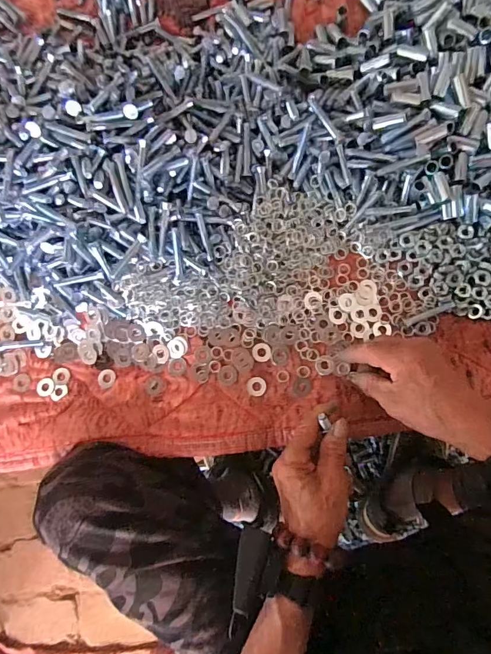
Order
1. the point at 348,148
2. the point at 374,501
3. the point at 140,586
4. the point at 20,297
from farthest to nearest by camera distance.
the point at 374,501 > the point at 20,297 > the point at 348,148 > the point at 140,586

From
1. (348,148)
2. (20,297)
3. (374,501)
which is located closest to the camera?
(348,148)

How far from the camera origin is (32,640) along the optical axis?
83.7 cm

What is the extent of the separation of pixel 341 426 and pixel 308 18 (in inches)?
18.62

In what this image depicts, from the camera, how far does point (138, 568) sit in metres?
0.404

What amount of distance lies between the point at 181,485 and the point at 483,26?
1.838 feet

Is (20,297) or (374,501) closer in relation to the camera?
(20,297)

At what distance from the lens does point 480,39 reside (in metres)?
0.449

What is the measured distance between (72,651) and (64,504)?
0.665m

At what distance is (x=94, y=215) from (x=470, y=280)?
0.404m

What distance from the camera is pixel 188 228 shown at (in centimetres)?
47.9

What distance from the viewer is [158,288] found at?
19.19 inches

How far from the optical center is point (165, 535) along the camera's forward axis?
0.423 m

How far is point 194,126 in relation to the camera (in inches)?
19.79

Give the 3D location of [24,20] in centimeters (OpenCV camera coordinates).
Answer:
(-27.5, -38.1, 57.9)

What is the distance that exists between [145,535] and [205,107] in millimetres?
454

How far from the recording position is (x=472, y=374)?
454mm

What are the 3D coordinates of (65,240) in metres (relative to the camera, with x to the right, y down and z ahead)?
(-0.189, -0.090, 0.473)

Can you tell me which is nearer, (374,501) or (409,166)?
(409,166)

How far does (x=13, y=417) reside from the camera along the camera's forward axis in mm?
496

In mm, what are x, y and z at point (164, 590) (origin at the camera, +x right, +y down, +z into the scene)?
(-77, 251, 405)

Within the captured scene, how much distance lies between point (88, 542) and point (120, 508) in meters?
0.039

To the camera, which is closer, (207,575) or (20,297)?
(207,575)
